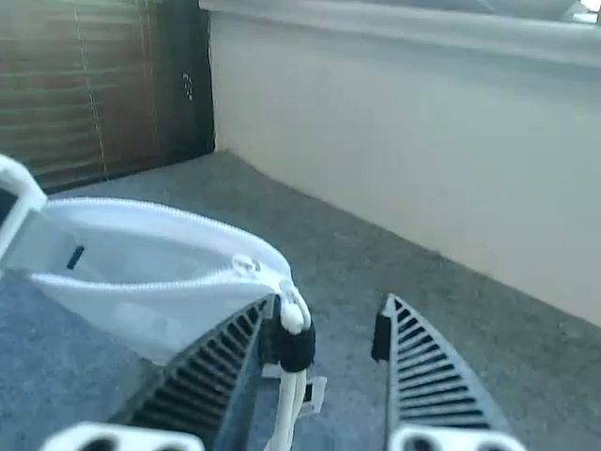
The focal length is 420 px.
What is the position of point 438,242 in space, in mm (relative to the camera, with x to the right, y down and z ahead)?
(156, 21, 522)

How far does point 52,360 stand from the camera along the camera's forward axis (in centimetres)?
35.1

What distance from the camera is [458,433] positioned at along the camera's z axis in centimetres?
7.5

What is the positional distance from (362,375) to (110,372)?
8.09 inches

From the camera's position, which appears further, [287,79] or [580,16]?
[287,79]

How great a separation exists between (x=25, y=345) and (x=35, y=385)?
51 mm

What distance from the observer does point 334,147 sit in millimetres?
587

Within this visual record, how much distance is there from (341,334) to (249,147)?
0.426 metres

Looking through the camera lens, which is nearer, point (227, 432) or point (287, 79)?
point (227, 432)

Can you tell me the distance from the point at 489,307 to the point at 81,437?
1.434 ft

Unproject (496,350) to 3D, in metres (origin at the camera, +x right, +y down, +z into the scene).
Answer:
(0.169, 0.114, 0.389)

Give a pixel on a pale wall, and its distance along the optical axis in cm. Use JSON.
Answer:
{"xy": [422, 142], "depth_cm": 49.2}

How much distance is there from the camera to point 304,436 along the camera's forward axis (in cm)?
30.5

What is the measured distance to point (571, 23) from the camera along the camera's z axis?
0.341m

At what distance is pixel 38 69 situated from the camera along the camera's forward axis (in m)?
0.572

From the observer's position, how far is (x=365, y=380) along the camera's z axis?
0.351 metres

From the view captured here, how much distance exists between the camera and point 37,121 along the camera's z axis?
595 mm

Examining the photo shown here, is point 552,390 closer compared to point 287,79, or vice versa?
point 552,390
